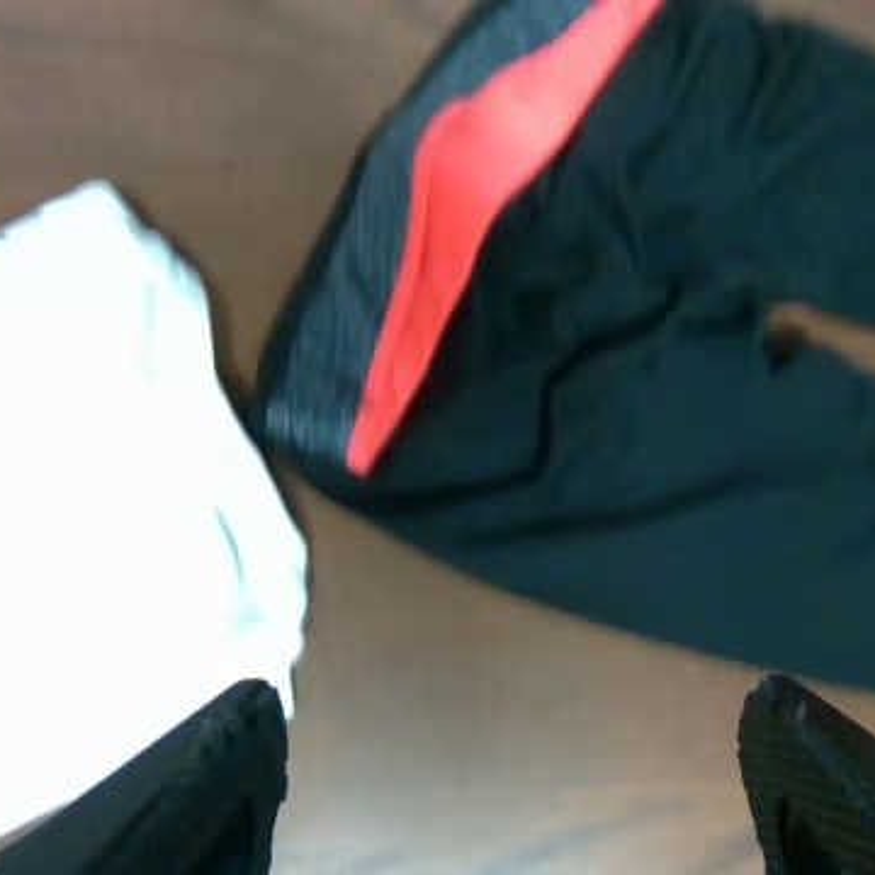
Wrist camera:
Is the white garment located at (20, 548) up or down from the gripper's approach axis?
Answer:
down
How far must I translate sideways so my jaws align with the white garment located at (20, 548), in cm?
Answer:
left: 17.4 cm
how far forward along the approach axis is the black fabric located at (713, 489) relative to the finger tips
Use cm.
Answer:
26.6 cm
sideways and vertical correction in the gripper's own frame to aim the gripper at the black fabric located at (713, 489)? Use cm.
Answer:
right: 9.7 cm, down: 12.1 cm
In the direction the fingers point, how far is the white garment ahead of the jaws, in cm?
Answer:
15.9 cm
